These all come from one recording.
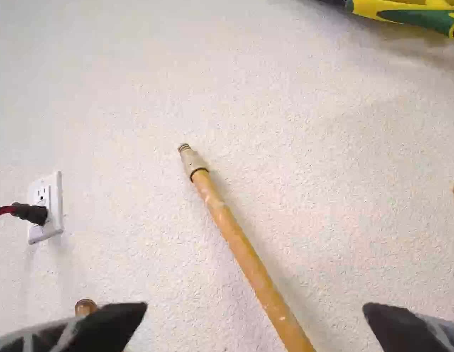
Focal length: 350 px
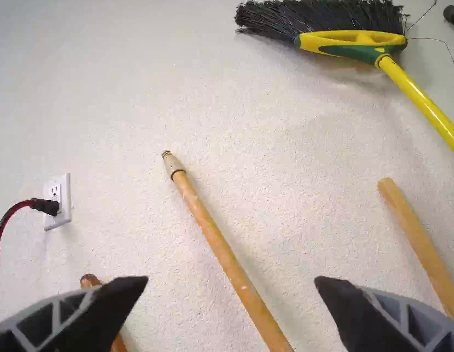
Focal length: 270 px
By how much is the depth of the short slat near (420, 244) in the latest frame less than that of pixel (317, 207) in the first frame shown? 0.11 m
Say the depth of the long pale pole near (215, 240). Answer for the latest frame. 0.37 m
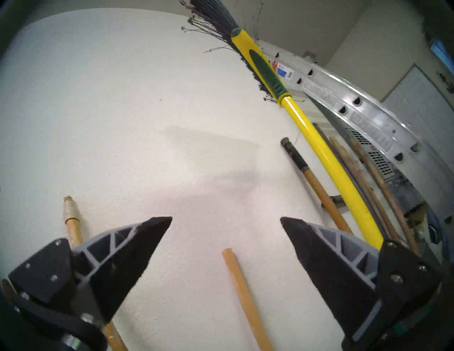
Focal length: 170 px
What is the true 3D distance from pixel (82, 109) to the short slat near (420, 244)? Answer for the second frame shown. 0.73 m
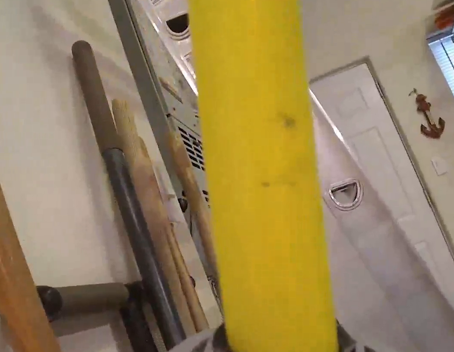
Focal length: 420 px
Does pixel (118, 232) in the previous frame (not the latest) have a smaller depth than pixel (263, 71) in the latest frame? Yes
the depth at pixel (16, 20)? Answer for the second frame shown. 0.97 m
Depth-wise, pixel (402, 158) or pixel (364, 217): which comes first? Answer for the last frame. Pixel (364, 217)
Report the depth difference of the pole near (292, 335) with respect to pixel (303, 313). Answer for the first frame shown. -0.08 m
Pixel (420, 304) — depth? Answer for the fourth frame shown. 0.49 m
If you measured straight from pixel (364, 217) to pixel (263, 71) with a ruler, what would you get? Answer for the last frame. 0.45 m
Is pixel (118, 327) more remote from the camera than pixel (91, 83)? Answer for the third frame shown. No
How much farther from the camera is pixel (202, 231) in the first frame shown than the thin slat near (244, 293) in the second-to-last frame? 0.13 m
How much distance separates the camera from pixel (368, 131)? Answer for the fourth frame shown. 2.86 m
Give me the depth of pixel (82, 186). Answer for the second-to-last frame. 0.37 m
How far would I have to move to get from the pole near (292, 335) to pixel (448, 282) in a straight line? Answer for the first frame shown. 0.21 m
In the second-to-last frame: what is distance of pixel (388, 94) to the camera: 2.06 m
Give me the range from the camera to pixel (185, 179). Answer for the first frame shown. 0.52 m
